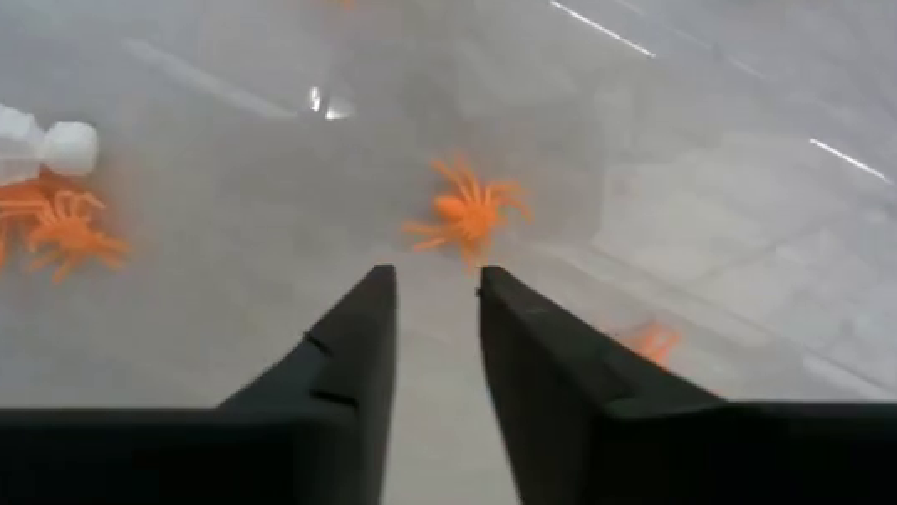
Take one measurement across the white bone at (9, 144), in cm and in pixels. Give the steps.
Physical size ≈ 1.9 cm
Endpoints: (2, 185), (16, 109)
Apparent size = √((16 - 2)² + (185 - 109)²) = 77 px
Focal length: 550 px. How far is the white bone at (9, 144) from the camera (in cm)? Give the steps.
Depth = focal length · physical size / apparent size = 550 · 1.9 / 77 = 13.6 cm
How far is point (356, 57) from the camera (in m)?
0.140
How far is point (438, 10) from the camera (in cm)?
13.7
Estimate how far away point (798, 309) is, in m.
0.157
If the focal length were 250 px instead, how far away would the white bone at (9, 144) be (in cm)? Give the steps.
Depth = focal length · physical size / apparent size = 250 · 1.9 / 77 = 6.2 cm
